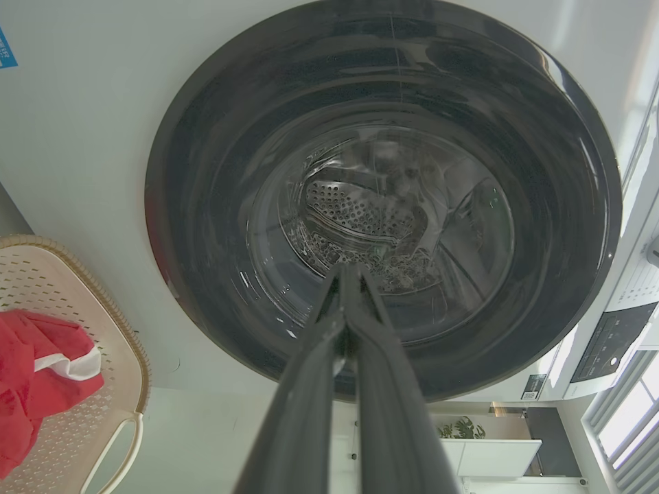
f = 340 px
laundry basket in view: yes
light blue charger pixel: not visible
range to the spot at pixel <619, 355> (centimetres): 44.2
